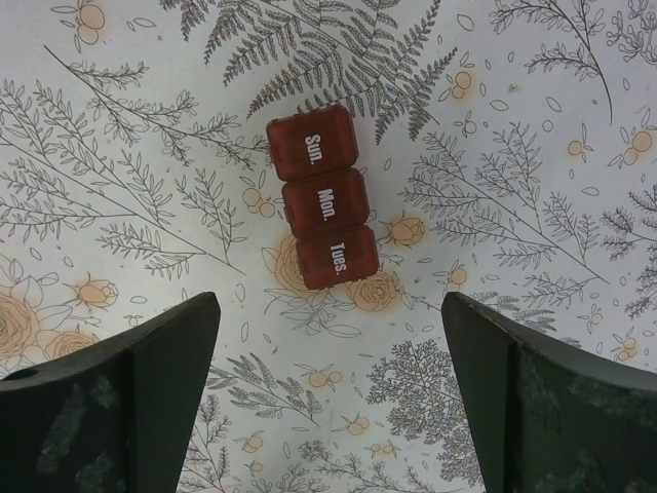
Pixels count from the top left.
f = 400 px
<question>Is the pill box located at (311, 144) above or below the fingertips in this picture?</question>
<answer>above</answer>
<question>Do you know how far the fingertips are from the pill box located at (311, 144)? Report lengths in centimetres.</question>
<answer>~7.7cm</answer>
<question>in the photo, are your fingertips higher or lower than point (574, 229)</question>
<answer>lower</answer>
